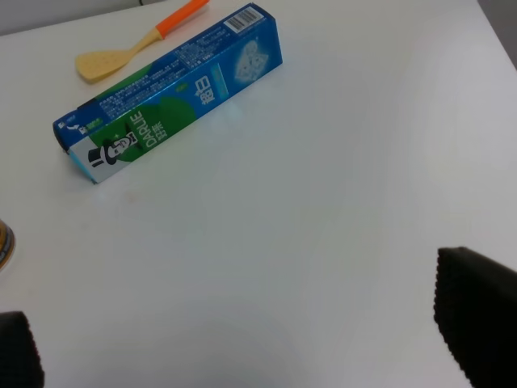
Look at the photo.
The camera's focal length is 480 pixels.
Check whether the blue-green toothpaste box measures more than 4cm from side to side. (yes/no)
Yes.
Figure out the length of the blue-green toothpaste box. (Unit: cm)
25.0
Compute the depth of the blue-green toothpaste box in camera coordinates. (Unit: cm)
46.0
